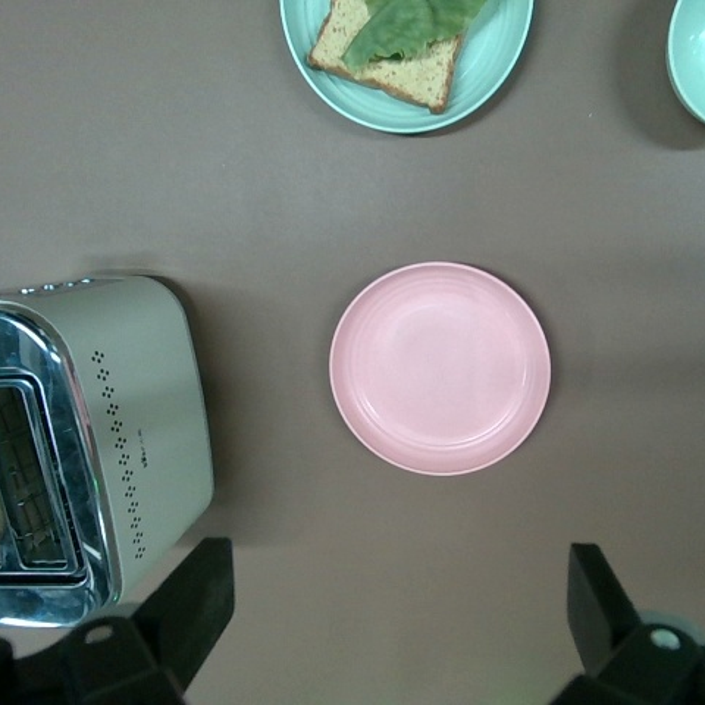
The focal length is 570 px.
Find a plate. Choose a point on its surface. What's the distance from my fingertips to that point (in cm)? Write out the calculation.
Where the fingertips would meet: pixel (402, 574), depth: about 16.4 cm
Plate: pixel (441, 359), depth: about 52.8 cm
Forward = object depth - fingertip depth = 52.8 - 16.4 = 36.4 cm
Right of the fingertips: about 1.3 cm
Down from the fingertips: about -6.2 cm
Distance = sqrt(forward^2 + right^2 + down^2) = sqrt(36.4^2 + 1.3^2 + (-6.2)^2) = 36.9 cm
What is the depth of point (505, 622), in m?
0.593
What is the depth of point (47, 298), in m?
0.397
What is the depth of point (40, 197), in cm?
52.3
